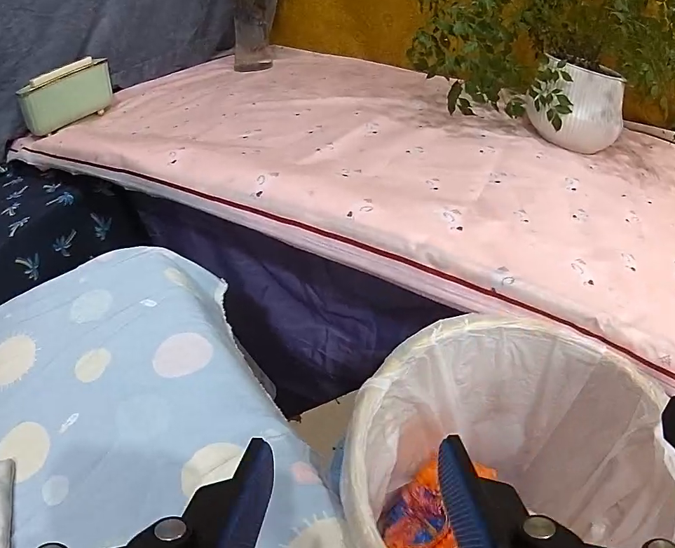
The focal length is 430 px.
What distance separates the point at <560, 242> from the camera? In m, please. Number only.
0.371
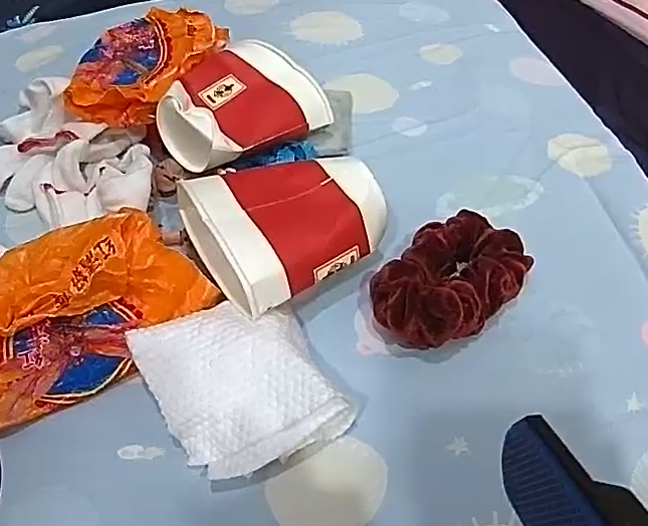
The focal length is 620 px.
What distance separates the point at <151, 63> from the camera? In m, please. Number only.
0.388
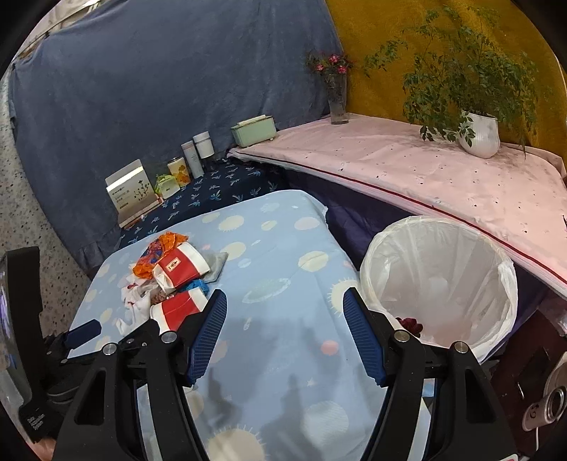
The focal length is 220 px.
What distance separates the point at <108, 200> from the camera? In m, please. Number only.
0.782
